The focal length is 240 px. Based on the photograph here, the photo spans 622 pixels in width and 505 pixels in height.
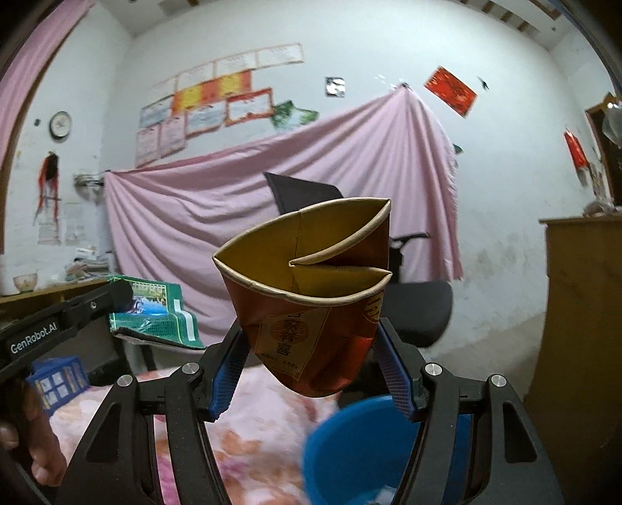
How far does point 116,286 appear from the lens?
12.6cm

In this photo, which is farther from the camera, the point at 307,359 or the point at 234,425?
the point at 234,425

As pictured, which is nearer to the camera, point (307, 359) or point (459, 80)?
point (307, 359)

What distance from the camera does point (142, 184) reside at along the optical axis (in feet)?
3.51

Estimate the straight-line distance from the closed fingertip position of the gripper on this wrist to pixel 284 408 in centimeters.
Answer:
21.8

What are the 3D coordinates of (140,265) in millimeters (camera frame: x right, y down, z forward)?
(-906, 37, 1067)

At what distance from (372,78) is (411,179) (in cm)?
67.9

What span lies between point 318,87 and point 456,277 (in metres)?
1.23

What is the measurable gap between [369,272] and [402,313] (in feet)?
1.85

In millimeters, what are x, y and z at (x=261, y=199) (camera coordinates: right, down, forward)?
(-216, -276, 1071)

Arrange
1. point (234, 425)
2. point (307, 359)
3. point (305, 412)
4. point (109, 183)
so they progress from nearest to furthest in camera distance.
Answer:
point (307, 359), point (234, 425), point (305, 412), point (109, 183)

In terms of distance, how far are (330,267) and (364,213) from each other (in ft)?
0.07

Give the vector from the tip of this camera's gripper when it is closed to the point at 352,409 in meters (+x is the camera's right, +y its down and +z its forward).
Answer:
(0.069, 0.200, 0.189)

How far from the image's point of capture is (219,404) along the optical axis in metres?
0.07

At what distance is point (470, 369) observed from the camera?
2.978ft

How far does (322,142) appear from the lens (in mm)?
1061

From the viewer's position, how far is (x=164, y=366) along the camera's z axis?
46.29 inches

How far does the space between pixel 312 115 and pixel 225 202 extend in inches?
25.14

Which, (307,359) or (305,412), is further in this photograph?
(305,412)

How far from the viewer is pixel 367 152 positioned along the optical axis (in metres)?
1.06

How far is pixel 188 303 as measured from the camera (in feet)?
3.52

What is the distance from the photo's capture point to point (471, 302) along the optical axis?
1.12m

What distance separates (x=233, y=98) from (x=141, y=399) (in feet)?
4.84

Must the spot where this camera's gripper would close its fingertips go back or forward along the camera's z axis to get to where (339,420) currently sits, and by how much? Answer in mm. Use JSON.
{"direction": "forward", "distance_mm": 171}

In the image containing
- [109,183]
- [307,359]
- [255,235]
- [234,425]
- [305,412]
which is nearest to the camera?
[255,235]

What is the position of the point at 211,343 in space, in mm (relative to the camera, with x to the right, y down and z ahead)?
(-483, 420, 1073)

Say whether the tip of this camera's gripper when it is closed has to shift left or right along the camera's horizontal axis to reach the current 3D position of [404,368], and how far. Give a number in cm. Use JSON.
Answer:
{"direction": "right", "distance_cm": 3.3}
